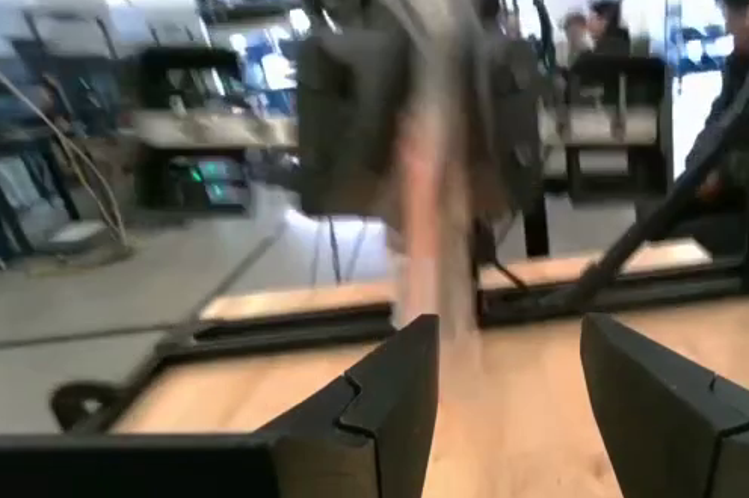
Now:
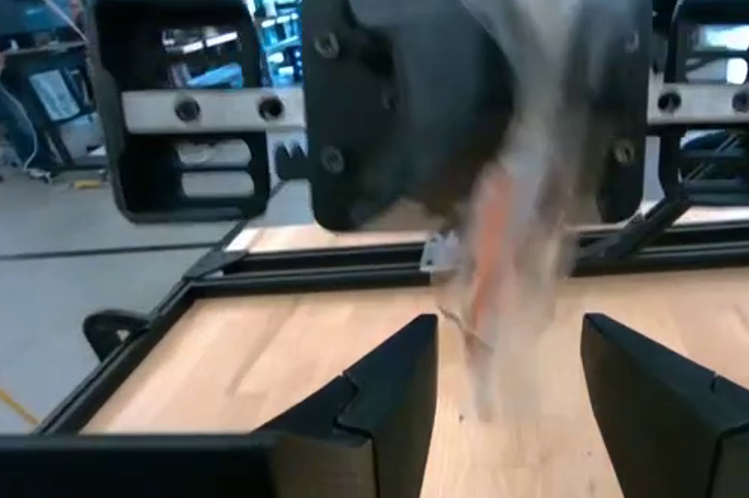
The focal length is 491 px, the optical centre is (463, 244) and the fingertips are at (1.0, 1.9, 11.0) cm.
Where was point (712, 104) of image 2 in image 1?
[596, 132]
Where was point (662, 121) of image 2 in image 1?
[560, 142]
